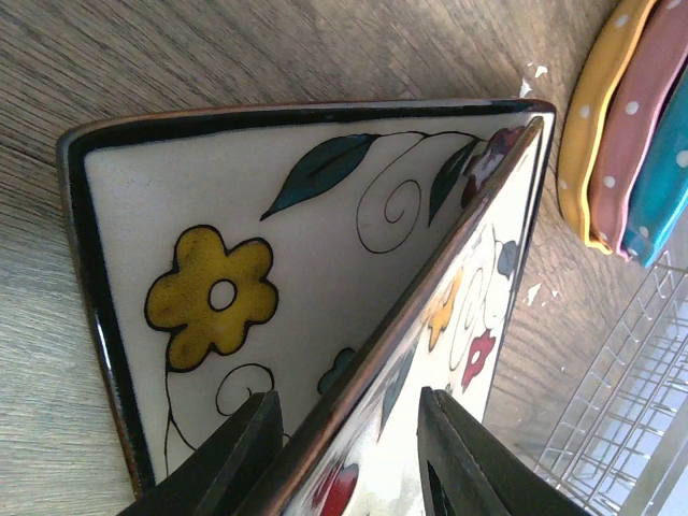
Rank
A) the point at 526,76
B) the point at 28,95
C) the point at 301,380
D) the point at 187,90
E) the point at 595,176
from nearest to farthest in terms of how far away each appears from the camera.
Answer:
the point at 28,95 < the point at 187,90 < the point at 301,380 < the point at 526,76 < the point at 595,176

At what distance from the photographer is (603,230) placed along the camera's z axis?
0.879 feet

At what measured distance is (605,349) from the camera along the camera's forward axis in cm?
53.2

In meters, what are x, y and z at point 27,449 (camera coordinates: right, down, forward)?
(-0.098, 0.057, 0.127)

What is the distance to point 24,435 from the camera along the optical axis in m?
0.125

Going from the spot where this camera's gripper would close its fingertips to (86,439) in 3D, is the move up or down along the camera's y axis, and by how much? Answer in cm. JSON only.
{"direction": "down", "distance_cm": 2.4}

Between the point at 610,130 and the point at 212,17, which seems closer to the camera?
the point at 212,17

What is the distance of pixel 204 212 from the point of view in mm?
120

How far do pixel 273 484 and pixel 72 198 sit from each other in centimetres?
7.4

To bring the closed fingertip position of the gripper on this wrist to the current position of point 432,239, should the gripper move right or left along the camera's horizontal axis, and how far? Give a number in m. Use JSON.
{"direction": "right", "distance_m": 0.039}

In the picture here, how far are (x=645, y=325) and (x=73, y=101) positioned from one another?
0.740m

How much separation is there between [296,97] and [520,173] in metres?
0.102

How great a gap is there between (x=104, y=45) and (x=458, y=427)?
0.386 feet

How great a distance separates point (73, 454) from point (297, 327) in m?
0.085

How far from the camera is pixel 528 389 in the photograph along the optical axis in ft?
1.310

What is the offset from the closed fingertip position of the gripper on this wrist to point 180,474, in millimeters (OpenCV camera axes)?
(-25, -4, -35)

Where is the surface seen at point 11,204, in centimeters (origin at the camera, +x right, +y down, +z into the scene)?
(-8.3, -1.4, 10.3)

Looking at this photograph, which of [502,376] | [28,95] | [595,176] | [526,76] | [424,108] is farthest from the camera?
[502,376]

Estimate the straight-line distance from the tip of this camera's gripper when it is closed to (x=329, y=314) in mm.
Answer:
81

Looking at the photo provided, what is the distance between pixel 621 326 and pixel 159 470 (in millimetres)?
576

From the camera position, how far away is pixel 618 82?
22.8 centimetres

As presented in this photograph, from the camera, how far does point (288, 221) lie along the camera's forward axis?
142 mm

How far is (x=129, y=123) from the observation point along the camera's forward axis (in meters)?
0.095

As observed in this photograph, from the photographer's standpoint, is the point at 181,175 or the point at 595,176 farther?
the point at 595,176

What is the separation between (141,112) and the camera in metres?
0.113

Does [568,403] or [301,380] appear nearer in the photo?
[301,380]

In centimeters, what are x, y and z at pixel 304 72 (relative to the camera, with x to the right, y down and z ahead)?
(-1.4, -6.3, 13.9)
